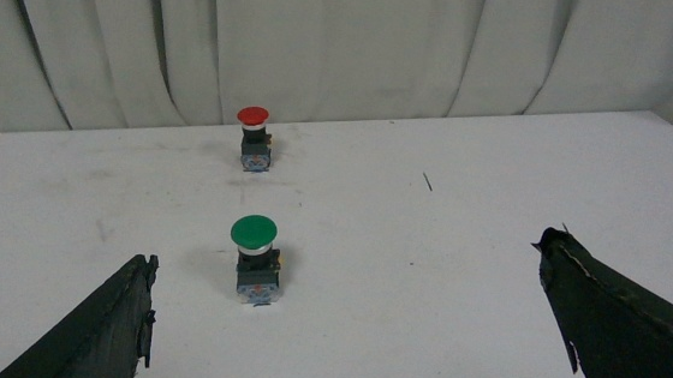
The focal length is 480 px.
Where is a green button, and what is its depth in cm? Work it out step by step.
Location: (255, 231)
Edge pixels: (231, 232), (275, 232)
Size in pixels = 275 − 231 = 44 px
Actual size ≈ 3.6 cm
Distance = focal length × actual size / size in pixels = 480 × 3.6 / 44 = 39.3 cm
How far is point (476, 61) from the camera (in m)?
0.65
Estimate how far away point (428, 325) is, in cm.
40.1
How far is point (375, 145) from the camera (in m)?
0.65
